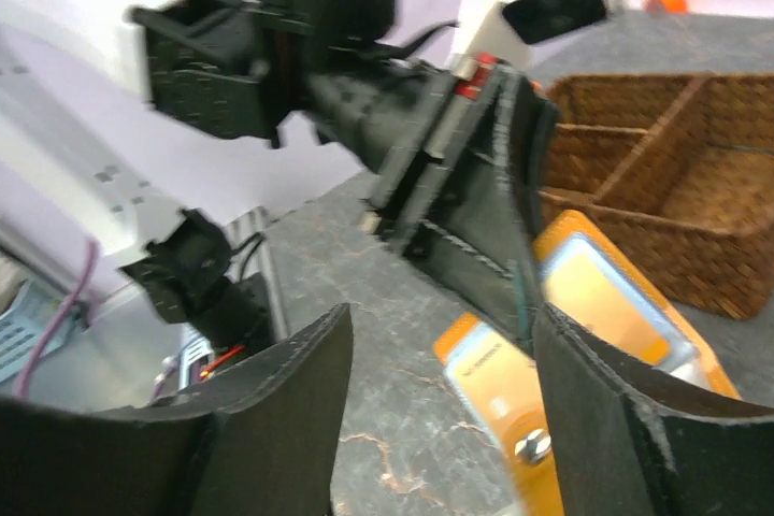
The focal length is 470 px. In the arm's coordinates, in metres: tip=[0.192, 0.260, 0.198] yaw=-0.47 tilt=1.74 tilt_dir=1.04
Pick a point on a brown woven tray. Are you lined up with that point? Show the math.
Brown woven tray: pixel (702, 188)
Going straight down, the gripper lands at: (516, 439)
Error right in the image: about 0.172 m
Error up in the image: about 0.252 m
Image right, in the arm's axes = (cos(yaw), sin(yaw)) = (cos(-0.47), sin(-0.47)) = (0.892, -0.453)
Image up, in the arm's axes = (-sin(yaw), cos(yaw)) = (0.453, 0.892)
Move = error right * image right + error up * image up = 0.172 * (0.892, -0.453) + 0.252 * (0.453, 0.892) = (0.268, 0.147) m
Target = tip + move = (0.192, 0.260) + (0.268, 0.147) = (0.460, 0.407) m
Distance to move = sqrt(0.268^2 + 0.147^2) = 0.306 m
Lined up (within 0.02 m)? 0.306 >= 0.02, so no
